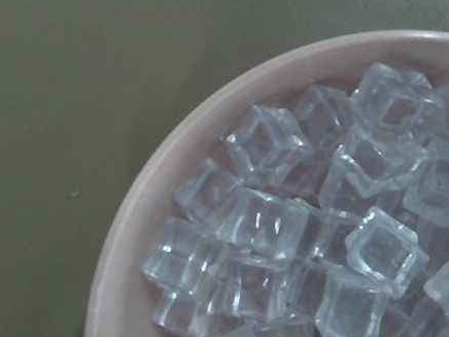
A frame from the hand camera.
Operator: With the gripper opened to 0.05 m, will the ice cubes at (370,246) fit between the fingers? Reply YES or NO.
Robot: YES
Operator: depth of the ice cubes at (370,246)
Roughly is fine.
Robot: ~17 cm
